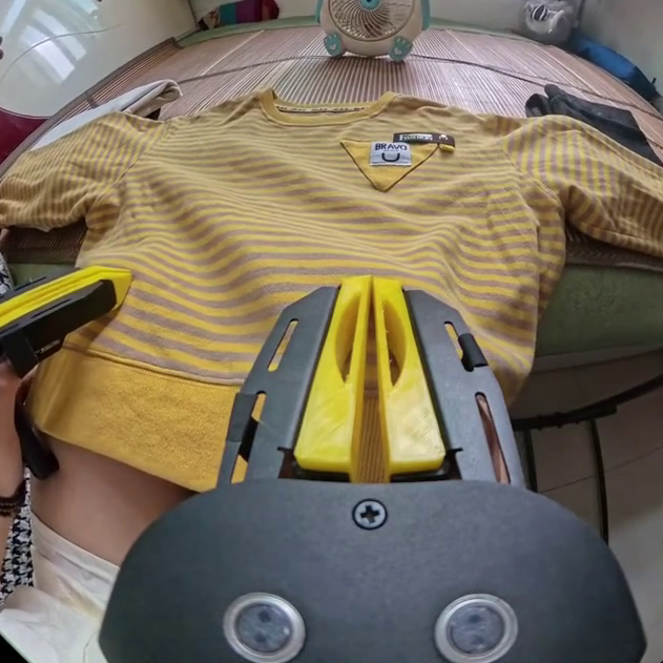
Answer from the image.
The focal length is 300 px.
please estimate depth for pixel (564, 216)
Around 265 mm
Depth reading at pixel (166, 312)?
Around 242 mm
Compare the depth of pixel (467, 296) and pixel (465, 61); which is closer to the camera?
Pixel (467, 296)
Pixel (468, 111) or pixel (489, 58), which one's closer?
Pixel (468, 111)
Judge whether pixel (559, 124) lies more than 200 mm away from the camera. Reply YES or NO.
YES
